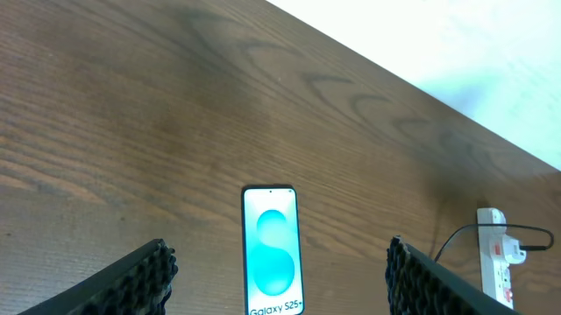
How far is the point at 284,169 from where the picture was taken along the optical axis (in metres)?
0.391

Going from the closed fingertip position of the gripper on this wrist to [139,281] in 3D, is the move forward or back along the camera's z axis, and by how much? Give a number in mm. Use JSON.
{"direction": "back", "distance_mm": 18}

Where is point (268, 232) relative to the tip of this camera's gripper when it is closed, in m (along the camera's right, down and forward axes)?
(-0.017, 0.058, 0.254)

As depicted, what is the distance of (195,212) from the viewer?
323 millimetres

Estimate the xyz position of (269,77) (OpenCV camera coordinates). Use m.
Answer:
(-0.020, -0.117, 0.413)

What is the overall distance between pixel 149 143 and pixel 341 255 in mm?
292

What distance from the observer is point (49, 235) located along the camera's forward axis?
258 millimetres

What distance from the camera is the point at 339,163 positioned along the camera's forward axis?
17.34 inches

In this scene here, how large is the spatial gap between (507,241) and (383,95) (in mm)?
352

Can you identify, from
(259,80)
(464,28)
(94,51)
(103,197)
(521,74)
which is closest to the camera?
(103,197)

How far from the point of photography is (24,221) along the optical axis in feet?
0.826

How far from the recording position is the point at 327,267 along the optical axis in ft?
1.274

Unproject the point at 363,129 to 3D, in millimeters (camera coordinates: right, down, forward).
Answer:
(136, -47, 483)

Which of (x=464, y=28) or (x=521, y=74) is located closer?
(x=464, y=28)

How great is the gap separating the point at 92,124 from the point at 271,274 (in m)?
0.257

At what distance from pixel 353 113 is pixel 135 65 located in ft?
1.079

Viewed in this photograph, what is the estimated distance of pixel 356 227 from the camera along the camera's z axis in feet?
1.405

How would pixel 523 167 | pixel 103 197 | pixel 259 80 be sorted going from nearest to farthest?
pixel 103 197
pixel 259 80
pixel 523 167

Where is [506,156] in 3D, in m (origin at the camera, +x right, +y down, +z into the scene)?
(0.559, -0.004, 0.706)

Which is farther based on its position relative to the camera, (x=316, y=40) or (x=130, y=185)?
(x=316, y=40)

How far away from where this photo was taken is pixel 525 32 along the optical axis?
42.9cm

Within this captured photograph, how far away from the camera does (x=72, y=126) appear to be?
0.935ft

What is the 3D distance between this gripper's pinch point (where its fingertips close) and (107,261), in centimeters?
25.5

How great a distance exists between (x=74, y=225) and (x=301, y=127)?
11.53 inches

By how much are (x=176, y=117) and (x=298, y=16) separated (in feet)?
0.886

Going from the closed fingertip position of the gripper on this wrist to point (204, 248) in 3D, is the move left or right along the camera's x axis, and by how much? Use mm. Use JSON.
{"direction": "left", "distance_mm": 87}

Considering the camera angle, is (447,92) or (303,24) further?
(447,92)
